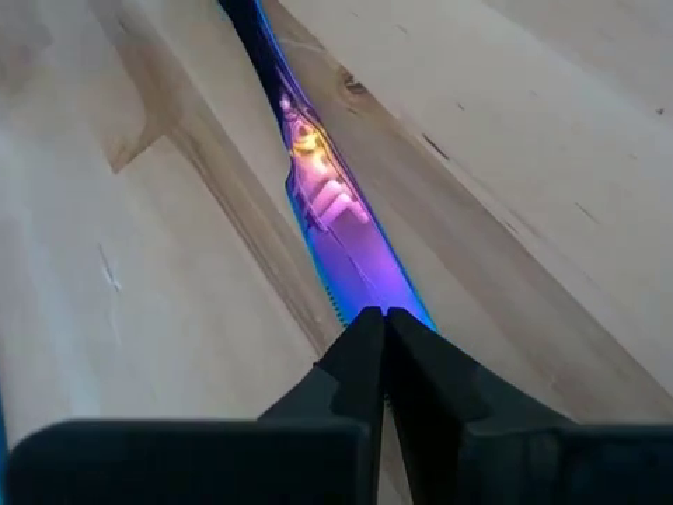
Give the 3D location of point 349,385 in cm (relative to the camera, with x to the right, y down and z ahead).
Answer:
(0.2, 2.0, 6.8)

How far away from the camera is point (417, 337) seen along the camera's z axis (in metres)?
0.087

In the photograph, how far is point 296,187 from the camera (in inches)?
5.29

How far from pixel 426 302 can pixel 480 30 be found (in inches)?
3.30

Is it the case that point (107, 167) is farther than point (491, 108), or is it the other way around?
point (107, 167)

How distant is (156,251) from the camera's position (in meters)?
0.151

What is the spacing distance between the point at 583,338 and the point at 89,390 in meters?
0.138

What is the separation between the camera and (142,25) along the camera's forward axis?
197 mm

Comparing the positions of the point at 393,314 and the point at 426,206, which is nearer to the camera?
the point at 393,314

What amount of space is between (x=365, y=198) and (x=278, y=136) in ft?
0.133

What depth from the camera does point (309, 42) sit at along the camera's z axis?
15.9 cm

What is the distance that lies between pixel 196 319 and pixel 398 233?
0.211 feet

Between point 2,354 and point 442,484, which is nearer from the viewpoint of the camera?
point 442,484

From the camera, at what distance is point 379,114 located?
13.7cm

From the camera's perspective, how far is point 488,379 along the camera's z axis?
0.232 feet

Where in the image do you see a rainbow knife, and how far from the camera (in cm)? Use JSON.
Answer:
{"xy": [325, 211], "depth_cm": 12.8}

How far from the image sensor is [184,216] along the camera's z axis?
5.98 inches

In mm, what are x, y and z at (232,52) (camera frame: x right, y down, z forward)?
(-39, -75, 171)
